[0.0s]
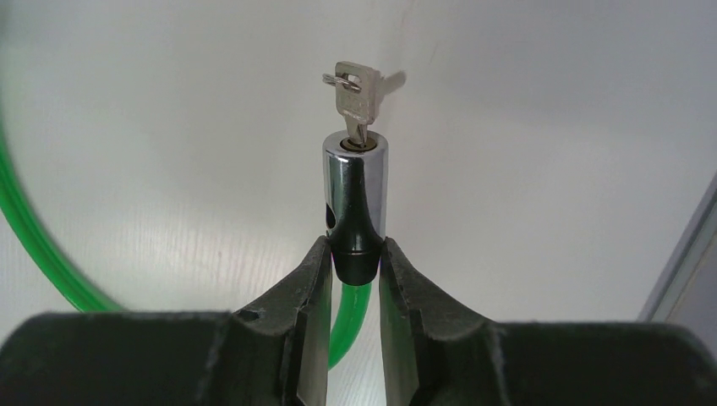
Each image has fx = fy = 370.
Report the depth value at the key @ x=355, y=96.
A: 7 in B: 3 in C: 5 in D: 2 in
C: 5 in
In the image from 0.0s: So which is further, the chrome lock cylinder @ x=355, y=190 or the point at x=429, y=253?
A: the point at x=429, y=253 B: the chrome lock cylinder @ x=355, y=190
A: the point at x=429, y=253
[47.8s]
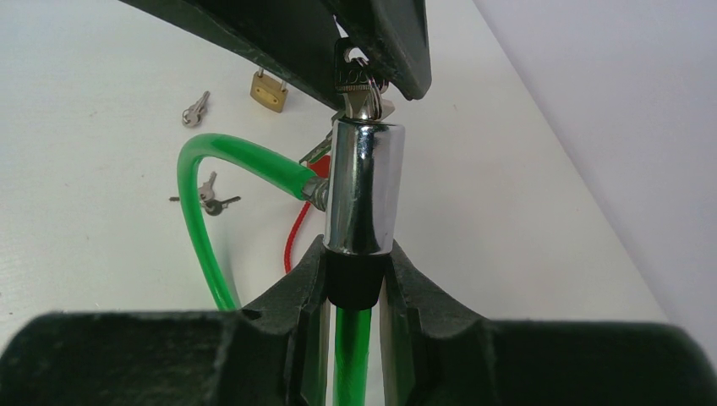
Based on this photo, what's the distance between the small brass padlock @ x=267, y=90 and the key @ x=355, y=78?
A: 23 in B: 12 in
B: 12 in
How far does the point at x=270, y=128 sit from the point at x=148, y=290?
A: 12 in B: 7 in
B: 7 in
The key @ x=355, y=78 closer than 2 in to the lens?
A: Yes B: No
B: No
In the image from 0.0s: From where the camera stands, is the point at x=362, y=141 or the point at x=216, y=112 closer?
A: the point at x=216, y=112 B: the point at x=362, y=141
B: the point at x=362, y=141
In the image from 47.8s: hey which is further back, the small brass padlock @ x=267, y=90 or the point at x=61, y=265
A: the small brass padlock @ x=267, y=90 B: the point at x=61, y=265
A: the small brass padlock @ x=267, y=90
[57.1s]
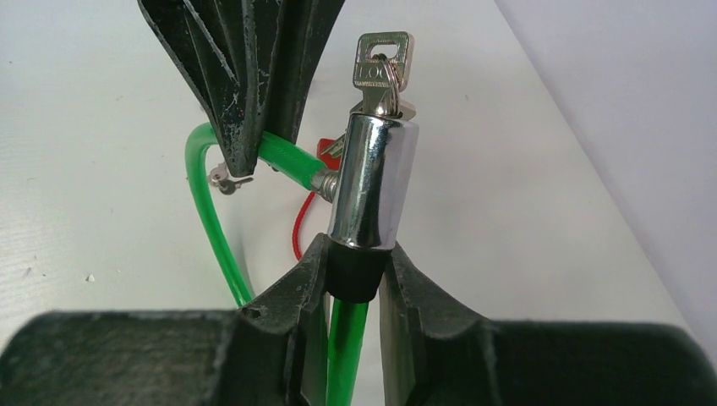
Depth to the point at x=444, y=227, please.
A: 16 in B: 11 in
A: 16 in
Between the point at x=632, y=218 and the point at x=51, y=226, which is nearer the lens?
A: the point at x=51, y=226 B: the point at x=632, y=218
A: the point at x=51, y=226
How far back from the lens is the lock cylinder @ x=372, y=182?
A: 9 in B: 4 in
B: 4 in
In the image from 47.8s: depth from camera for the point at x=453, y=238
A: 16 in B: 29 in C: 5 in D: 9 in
A: 16 in
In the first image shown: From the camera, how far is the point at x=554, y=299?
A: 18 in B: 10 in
B: 10 in
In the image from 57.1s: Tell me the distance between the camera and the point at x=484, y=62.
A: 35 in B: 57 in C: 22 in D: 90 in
C: 22 in
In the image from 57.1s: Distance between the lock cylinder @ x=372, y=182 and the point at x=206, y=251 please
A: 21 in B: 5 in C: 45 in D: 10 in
D: 10 in
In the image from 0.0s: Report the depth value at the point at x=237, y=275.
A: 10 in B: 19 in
A: 10 in
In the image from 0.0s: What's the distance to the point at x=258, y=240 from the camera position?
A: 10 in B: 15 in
A: 10 in
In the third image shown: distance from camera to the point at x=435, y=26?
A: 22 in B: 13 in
A: 22 in
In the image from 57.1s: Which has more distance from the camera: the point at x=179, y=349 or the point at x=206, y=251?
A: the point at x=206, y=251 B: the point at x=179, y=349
A: the point at x=206, y=251
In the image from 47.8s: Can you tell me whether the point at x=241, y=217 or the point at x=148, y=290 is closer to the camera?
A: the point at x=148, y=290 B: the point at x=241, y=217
A: the point at x=148, y=290
